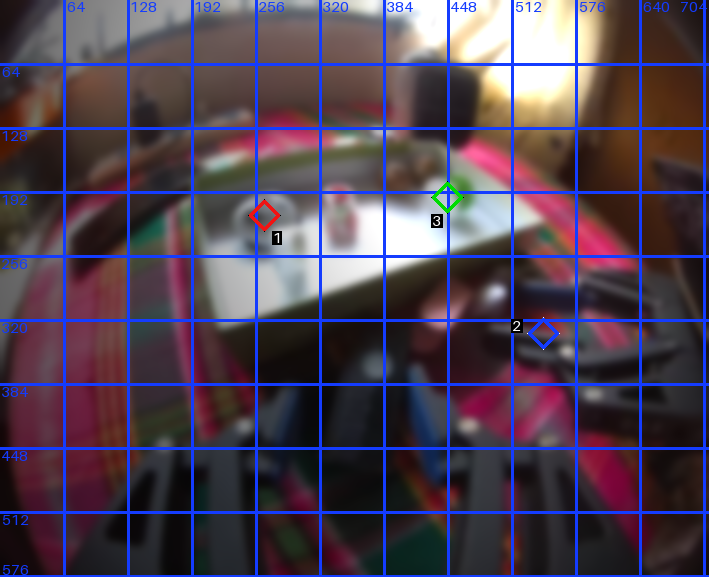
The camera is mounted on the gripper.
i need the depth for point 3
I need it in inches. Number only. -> 8.0
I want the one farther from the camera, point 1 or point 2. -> point 1
